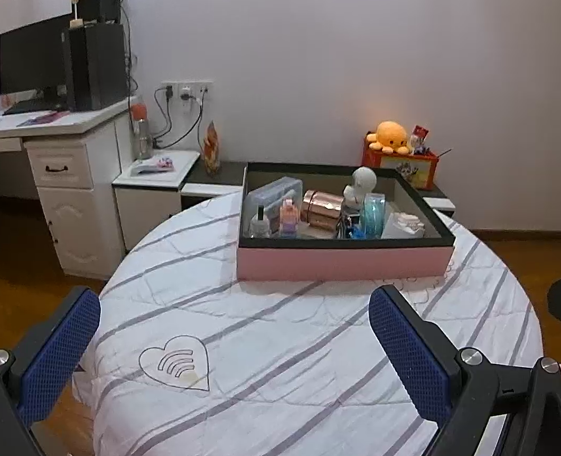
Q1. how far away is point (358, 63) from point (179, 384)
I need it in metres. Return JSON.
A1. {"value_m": 1.468}

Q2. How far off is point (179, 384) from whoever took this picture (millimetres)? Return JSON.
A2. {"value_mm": 252}

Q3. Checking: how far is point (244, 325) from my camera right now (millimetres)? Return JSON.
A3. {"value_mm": 322}

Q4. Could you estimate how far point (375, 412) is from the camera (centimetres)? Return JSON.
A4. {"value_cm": 24.2}

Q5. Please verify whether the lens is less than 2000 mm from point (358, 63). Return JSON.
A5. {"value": true}

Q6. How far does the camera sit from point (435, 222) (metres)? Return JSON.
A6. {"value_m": 0.433}

